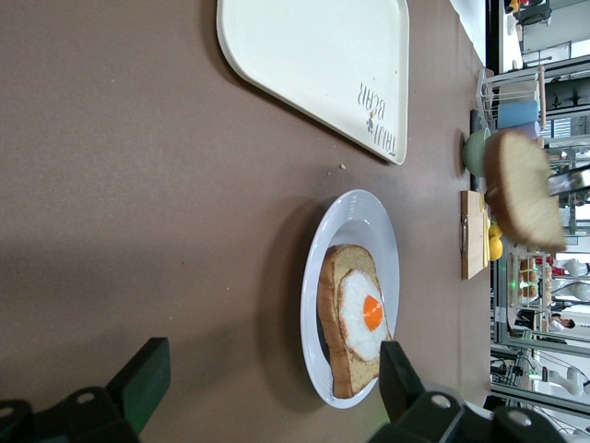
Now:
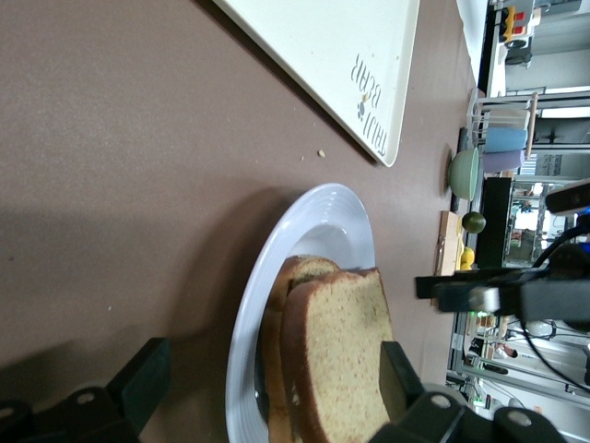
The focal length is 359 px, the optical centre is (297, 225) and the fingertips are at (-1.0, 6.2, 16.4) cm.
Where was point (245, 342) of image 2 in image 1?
[309, 308]
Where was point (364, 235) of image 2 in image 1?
[385, 225]
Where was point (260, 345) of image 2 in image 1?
[318, 309]
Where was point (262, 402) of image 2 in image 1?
[324, 349]
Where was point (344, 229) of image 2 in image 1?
[368, 222]
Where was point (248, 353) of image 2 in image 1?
[312, 313]
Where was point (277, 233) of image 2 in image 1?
[319, 233]
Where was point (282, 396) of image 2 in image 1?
[337, 343]
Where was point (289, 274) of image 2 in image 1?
[331, 258]
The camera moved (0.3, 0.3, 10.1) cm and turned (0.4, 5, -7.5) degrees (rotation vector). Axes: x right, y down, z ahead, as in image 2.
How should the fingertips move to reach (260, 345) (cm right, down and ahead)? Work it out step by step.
Match in image 1: (318, 309)
Lens distortion: small
Corrected for the turn = (318, 309) rotated by (-0.4, -5, 7.5) degrees = (275, 312)
Shift in y = 312 - 345 = -33 px
Pixels from centre = 312 - 225 = 87 px
Depth = (focal length × move down - pixels from centre × move ahead) / shift = (359 × 0.3 - 87 × 10.1) / (-33) = (107.7 - 878.7) / (-33) = -771 / (-33) = 23.4 cm
Right of the camera = (x - centre x) × depth / focal length = (260 - 297) × 23.4 / 359 = -2.4 cm
Down from the camera = (y - centre y) × depth / focal length = (345 - 225) × 23.4 / 359 = 7.8 cm
From the fingertips = (right, down, depth) - fingertips = (-2.4, 7.8, 23.4) - (-1.0, 6.2, 16.4) = (-1.4, 1.6, 7.0) cm
Would the fingertips close on that exact spot? no
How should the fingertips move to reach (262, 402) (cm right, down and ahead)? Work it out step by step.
Match in image 1: (324, 349)
Lens distortion: small
Corrected for the turn = (324, 349) rotated by (-0.4, -5, 7.5) degrees = (276, 352)
Shift in y = 352 - 402 = -50 px
Pixels from centre = 352 - 225 = 127 px
Depth = (focal length × move down - pixels from centre × move ahead) / shift = (359 × 0.3 - 127 × 10.1) / (-50) = (107.7 - 1282.7) / (-50) = -1175 / (-50) = 23.5 cm
Right of the camera ≈ -2.3 cm
Down from the camera ≈ 11.8 cm
From the fingertips = (right, down, depth) - fingertips = (-2.3, 11.8, 23.5) - (-1.0, 6.2, 16.4) = (-1.3, 5.6, 7.1) cm
Would the fingertips close on that exact spot? no
